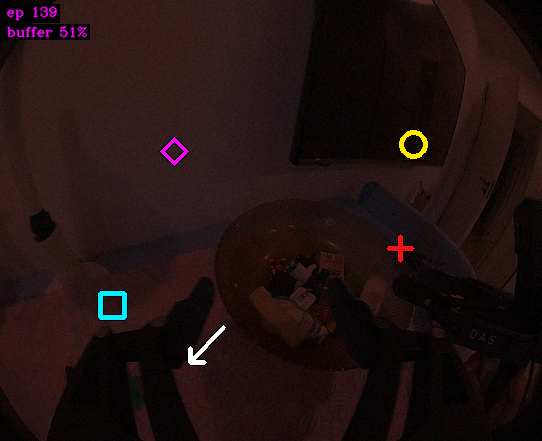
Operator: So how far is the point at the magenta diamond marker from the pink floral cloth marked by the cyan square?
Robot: Somewhere around 232 mm.
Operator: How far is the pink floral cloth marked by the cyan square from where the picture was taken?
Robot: Its depth is about 199 mm.
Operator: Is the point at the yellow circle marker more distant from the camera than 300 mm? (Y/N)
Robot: Y
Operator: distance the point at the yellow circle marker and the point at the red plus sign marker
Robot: Around 279 mm.
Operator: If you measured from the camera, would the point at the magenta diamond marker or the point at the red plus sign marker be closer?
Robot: I'd say the point at the magenta diamond marker.
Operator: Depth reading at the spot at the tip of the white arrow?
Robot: About 188 mm.
